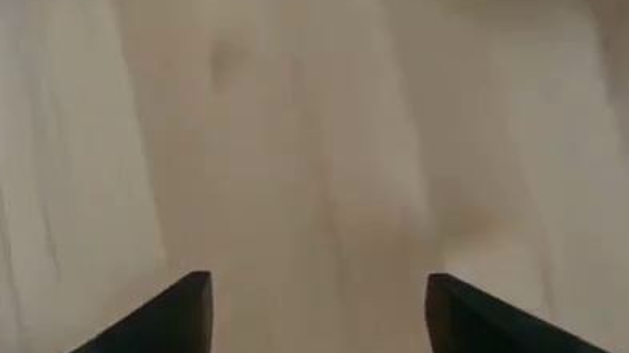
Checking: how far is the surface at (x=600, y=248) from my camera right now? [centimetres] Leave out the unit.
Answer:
25.8
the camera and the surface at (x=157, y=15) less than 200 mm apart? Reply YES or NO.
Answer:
NO
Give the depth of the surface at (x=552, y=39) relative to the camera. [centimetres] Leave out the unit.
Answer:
26.8
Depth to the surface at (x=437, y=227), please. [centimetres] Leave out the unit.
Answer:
26.7
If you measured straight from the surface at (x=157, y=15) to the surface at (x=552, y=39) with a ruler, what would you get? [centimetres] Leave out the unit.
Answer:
20.8
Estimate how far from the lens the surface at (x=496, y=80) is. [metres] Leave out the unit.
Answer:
0.269
